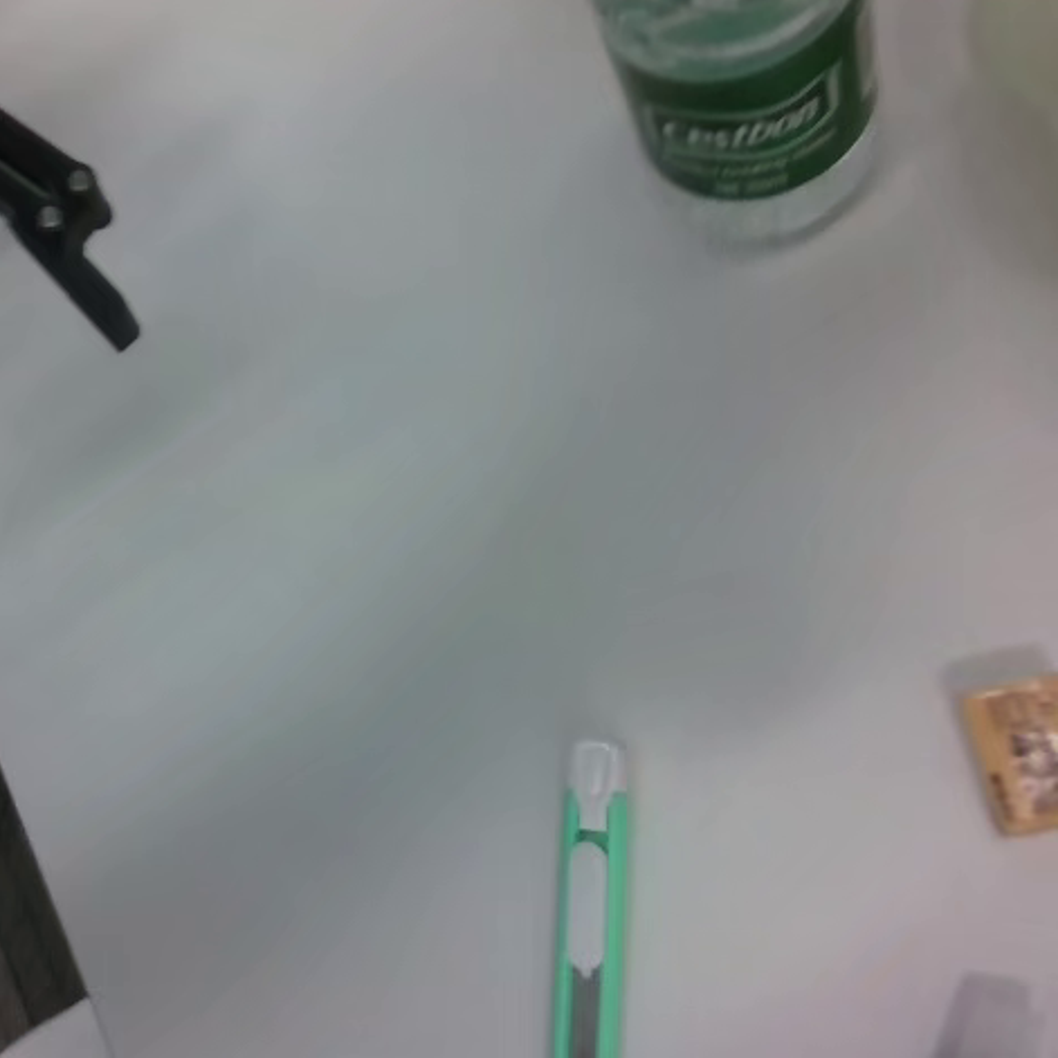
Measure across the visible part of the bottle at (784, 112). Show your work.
Actual span ~ 5.7 cm
Edge pixels: (632, 112), (872, 112)
Apparent span = 872 - 632 = 240 px
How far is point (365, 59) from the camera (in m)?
0.429
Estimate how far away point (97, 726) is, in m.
0.396
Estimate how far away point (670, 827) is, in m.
0.327
